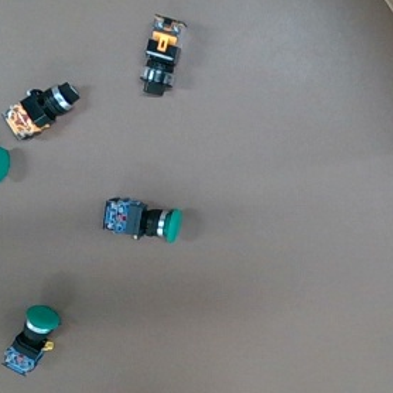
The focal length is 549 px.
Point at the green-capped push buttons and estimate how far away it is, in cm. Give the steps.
Location: (143, 219)
Edges: (103, 212), (180, 228)
Apparent size = sqrt((180 - 103)^2 + (228 - 212)^2) = 79 px
Actual size ≈ 8.5 cm
Distance = focal length * actual size / apparent size = 549 * 8.5 / 79 = 59.1 cm
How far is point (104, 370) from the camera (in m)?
0.653
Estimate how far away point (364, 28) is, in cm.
56.3
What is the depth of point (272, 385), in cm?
65.1
